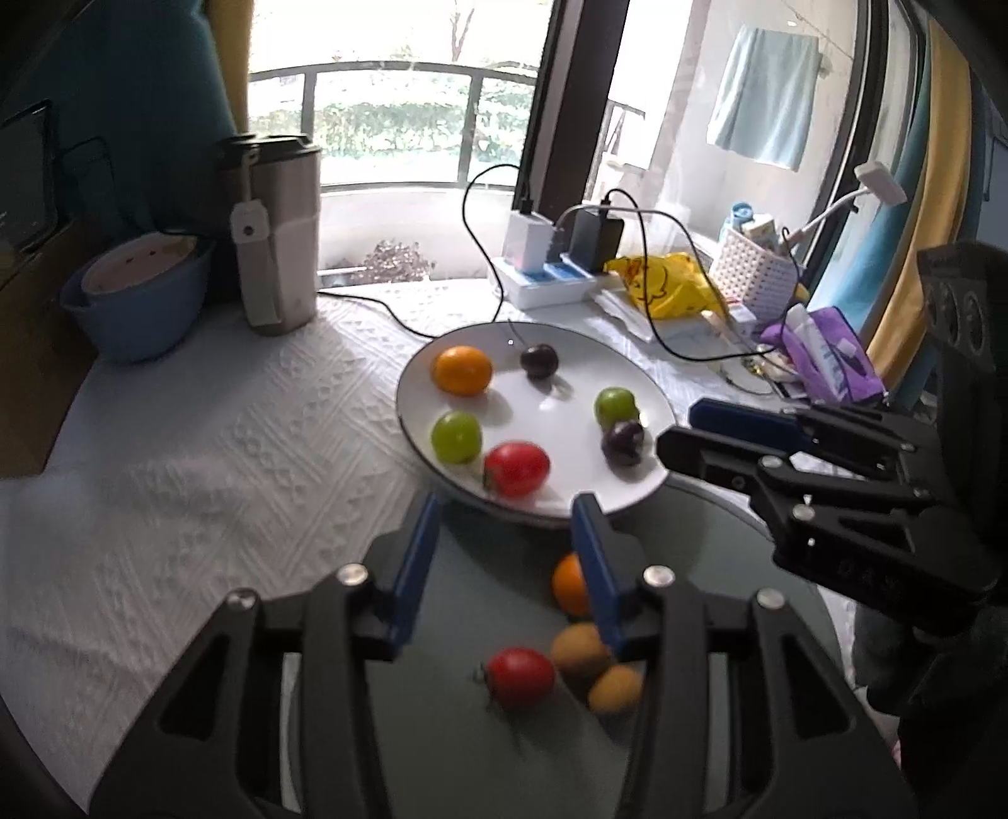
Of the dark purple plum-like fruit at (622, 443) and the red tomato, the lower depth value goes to the red tomato.
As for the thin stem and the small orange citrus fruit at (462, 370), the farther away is the thin stem.
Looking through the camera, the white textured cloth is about 173 millimetres away.
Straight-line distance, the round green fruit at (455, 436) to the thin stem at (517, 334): 123 millimetres.
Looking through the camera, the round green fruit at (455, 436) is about 203 millimetres away.
